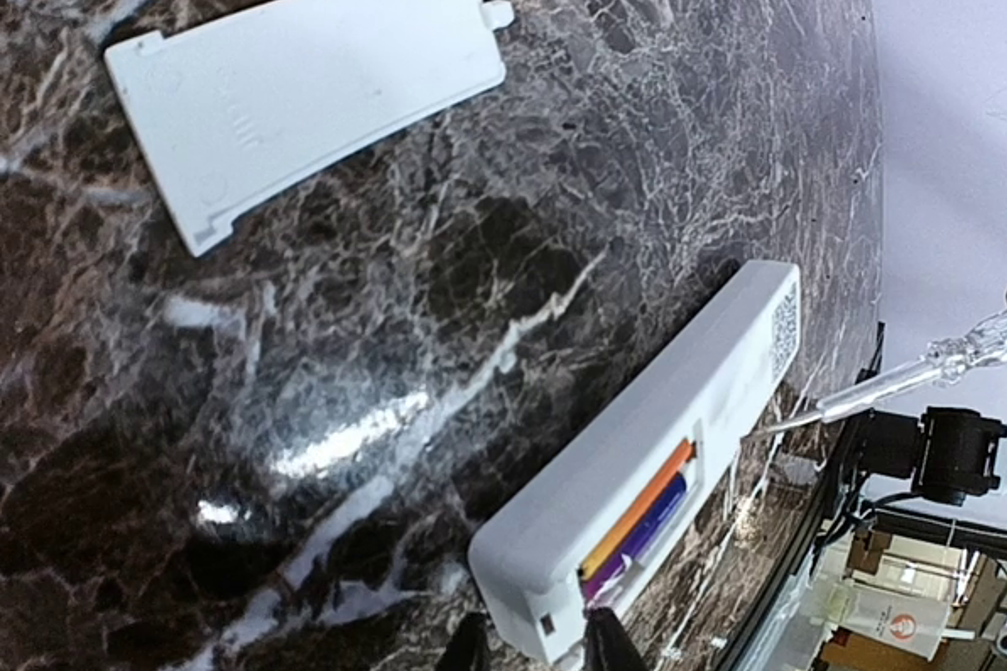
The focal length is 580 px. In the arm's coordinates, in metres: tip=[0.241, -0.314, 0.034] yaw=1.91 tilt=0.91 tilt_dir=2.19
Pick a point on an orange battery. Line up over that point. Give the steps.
Orange battery: pixel (685, 452)
Going straight down, the gripper lands at: (457, 590)
Error right in the picture: about 0.052 m
Error up in the picture: about 0.018 m
Picture right, in the arm's axes = (cos(yaw), sin(yaw)) = (cos(1.91), sin(1.91)) = (-0.333, 0.943)
Picture up, in the arm's axes = (-sin(yaw), cos(yaw)) = (-0.943, -0.333)
Move = error right * picture right + error up * picture up = 0.052 * (-0.333, 0.943) + 0.018 * (-0.943, -0.333) = (-0.034, 0.043) m
Goal = tip + move = (0.241, -0.314) + (-0.034, 0.043) = (0.207, -0.271) m
Distance to move = sqrt((-0.034)^2 + 0.043^2) = 0.055 m
Lined up to begin with (within 0.02 m)? 0.055 >= 0.02, so no
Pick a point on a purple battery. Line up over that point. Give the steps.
Purple battery: pixel (663, 509)
Going straight down, the gripper lands at: (457, 590)
Error right in the picture: about 0.047 m
Error up in the picture: about 0.005 m
Picture right, in the arm's axes = (cos(yaw), sin(yaw)) = (cos(1.91), sin(1.91)) = (-0.333, 0.943)
Picture up, in the arm's axes = (-sin(yaw), cos(yaw)) = (-0.943, -0.333)
Move = error right * picture right + error up * picture up = 0.047 * (-0.333, 0.943) + 0.005 * (-0.943, -0.333) = (-0.020, 0.043) m
Goal = tip + move = (0.241, -0.314) + (-0.020, 0.043) = (0.221, -0.271) m
Distance to move = sqrt((-0.020)^2 + 0.043^2) = 0.047 m
Lined up to begin with (within 0.02 m)? 0.047 >= 0.02, so no
